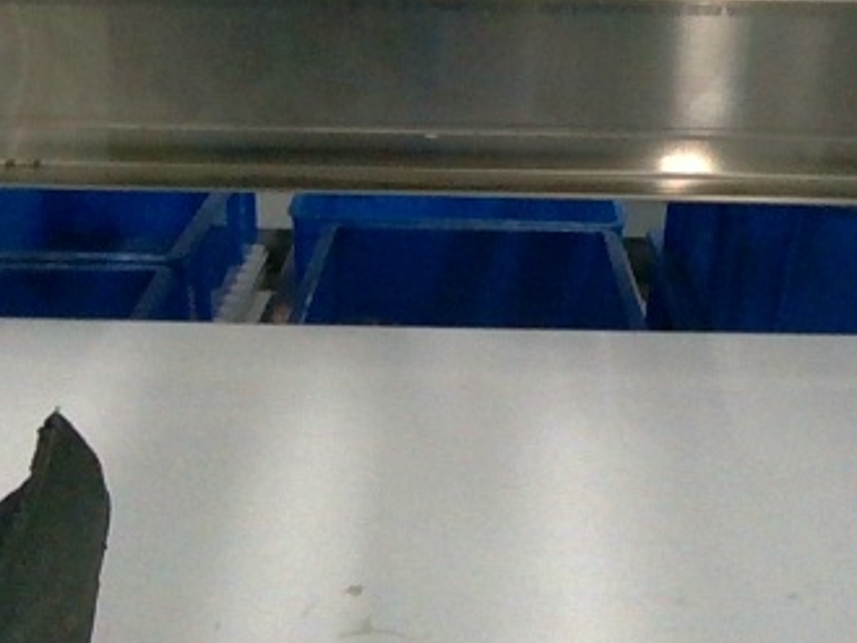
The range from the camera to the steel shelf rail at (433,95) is 19.6 in.
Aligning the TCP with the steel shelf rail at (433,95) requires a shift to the left.
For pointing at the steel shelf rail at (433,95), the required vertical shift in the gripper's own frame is down.
